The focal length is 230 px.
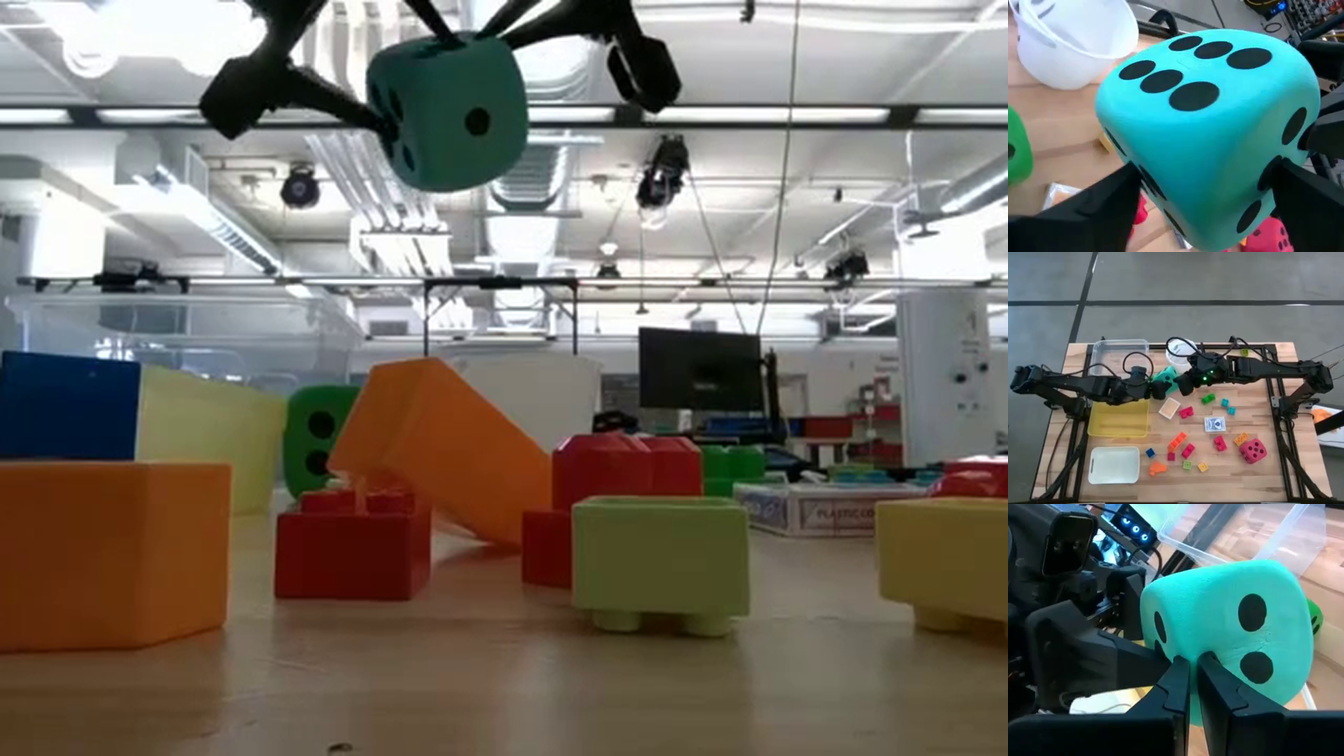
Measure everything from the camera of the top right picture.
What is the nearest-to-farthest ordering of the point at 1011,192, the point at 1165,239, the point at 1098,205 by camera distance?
the point at 1098,205
the point at 1011,192
the point at 1165,239

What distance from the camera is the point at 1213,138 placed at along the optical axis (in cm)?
7.3

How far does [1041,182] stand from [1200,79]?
28.0 centimetres

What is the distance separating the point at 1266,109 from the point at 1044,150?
30.7 centimetres

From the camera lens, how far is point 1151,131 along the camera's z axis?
0.255ft

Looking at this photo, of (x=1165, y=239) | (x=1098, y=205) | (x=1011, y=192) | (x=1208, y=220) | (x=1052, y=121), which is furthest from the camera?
(x=1165, y=239)

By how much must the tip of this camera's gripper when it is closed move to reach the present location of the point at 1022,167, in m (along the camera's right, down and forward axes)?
(-0.157, 0.019, 0.107)

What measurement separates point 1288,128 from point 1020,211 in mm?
299

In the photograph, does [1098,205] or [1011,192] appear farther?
[1011,192]

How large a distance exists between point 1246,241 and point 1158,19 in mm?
552

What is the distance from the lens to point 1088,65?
26.7cm

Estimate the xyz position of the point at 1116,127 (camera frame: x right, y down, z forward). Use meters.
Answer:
(-0.023, 0.001, 0.088)

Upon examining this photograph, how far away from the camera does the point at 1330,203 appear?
6.3 cm

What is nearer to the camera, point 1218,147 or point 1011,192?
point 1218,147

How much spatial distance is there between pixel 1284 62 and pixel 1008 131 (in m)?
0.241

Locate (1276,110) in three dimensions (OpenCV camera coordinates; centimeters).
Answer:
(3.6, -0.6, 7.9)

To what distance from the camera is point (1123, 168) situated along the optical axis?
0.094 meters

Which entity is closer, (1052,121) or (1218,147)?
(1218,147)

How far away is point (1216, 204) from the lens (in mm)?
81

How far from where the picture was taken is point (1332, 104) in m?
0.136

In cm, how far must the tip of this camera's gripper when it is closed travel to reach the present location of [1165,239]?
31.2

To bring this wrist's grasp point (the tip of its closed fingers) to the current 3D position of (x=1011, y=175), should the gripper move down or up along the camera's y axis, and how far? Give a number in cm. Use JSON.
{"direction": "down", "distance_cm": 2.5}

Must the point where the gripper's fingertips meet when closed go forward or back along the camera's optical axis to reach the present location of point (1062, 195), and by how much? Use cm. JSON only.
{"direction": "forward", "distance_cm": 17.5}

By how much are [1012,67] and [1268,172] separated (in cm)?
35.9

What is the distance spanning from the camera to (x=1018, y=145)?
21.9 cm

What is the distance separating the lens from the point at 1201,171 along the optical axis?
7.4cm

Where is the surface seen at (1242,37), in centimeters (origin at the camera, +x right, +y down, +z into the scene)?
(3.2, -4.2, 10.8)
